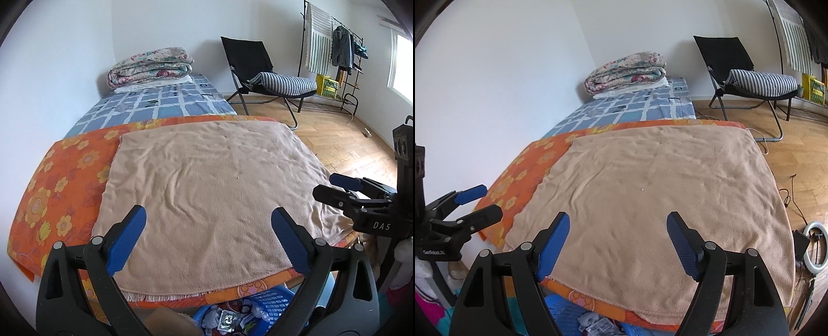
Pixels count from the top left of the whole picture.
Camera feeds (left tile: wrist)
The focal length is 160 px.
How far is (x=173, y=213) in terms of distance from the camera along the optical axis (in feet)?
1.000

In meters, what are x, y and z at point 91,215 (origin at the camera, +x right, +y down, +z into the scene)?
(-0.277, 0.124, 0.292)

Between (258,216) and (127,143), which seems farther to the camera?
(127,143)

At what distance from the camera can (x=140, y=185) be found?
1.161 feet

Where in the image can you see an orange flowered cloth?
(64, 181)

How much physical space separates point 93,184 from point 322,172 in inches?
27.40

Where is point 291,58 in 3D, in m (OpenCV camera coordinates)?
(1.135, -1.415, 1.577)

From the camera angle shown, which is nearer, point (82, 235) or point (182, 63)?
point (82, 235)

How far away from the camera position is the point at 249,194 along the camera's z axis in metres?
0.346

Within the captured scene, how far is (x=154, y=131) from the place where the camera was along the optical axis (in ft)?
1.704

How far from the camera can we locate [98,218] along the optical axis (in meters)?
0.285

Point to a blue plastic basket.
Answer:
(271, 302)

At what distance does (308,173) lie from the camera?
407 mm

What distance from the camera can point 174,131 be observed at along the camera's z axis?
1.716 feet

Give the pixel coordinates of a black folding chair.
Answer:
(258, 72)

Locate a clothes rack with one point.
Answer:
(304, 34)

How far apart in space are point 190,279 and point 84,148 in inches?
23.56

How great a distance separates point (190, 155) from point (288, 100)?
1894 millimetres

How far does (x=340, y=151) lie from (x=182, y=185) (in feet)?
4.650

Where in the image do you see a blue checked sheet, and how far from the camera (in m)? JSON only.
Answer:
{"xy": [159, 106], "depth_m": 0.827}

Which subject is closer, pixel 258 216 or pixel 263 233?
pixel 263 233

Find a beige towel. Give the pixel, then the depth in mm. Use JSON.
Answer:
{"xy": [206, 186], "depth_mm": 361}

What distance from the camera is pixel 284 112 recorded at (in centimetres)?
155.0
